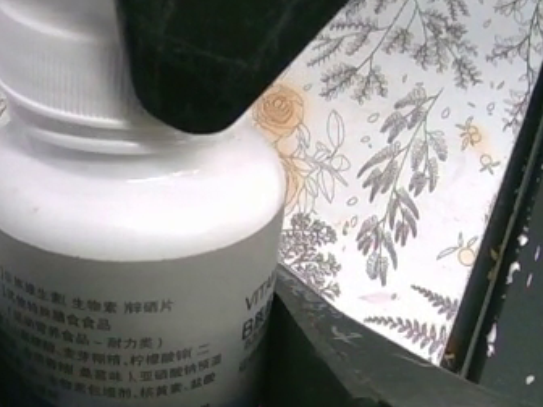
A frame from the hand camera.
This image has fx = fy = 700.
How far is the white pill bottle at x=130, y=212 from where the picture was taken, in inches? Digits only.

3.6

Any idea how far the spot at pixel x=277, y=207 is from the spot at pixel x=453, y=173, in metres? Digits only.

0.274

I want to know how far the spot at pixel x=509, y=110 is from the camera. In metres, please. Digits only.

0.381

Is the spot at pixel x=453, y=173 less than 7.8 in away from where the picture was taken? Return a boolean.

False

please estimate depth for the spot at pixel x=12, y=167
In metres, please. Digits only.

0.094

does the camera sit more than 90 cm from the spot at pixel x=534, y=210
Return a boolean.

False

